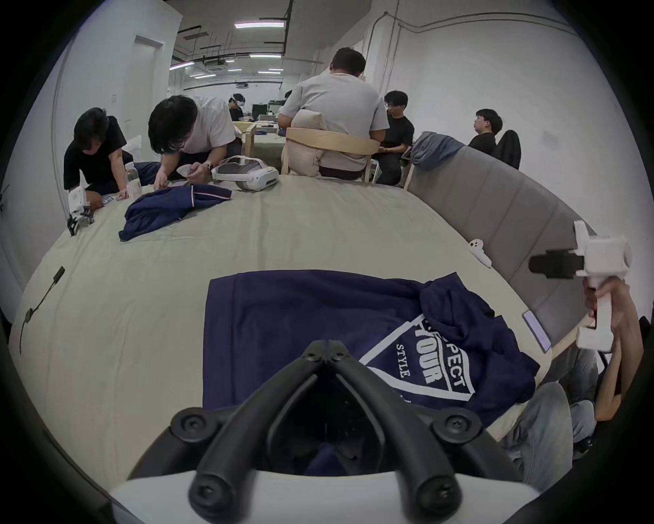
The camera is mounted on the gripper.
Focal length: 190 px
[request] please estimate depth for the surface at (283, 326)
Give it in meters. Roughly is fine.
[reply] About 0.29 m
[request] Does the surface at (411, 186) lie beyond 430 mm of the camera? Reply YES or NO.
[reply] YES
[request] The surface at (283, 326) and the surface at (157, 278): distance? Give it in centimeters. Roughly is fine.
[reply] About 29 cm
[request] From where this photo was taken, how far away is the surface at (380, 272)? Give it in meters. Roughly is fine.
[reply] About 0.44 m
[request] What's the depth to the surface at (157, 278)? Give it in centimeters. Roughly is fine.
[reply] About 30 cm
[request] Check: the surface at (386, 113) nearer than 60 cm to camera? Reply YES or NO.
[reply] NO
